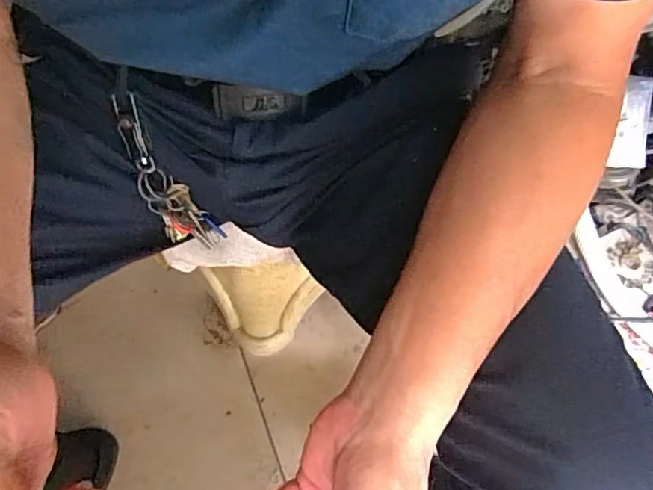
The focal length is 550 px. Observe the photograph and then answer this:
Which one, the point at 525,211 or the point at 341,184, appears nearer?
the point at 525,211

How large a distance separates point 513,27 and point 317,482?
0.300m

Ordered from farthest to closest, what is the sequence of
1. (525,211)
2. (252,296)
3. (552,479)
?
(252,296) > (525,211) > (552,479)

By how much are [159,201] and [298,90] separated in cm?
18.8

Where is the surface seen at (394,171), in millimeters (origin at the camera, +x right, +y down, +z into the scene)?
(57, -61, 452)

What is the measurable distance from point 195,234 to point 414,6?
1.045ft

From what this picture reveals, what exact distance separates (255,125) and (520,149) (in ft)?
0.635

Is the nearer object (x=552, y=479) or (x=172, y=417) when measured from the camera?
(x=552, y=479)

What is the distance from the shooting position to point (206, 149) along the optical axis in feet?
1.378

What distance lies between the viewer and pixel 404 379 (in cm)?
29.5

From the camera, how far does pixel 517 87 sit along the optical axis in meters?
0.338

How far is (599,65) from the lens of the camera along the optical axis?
31.3cm

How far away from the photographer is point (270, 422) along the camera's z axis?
0.782 metres

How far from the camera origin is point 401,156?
1.482 ft

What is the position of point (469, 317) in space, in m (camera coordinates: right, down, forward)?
(0.079, 0.040, 0.302)

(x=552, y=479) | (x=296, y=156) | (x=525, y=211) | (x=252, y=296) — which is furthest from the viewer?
(x=252, y=296)

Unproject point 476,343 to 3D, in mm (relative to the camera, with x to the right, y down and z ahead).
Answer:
(83, 55, 303)

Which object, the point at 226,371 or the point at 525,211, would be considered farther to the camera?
the point at 226,371

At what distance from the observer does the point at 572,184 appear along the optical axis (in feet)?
1.045

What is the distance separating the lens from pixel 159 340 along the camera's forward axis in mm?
829

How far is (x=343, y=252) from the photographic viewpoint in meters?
0.456

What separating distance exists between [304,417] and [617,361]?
21.66 inches

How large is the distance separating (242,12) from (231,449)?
62.2cm
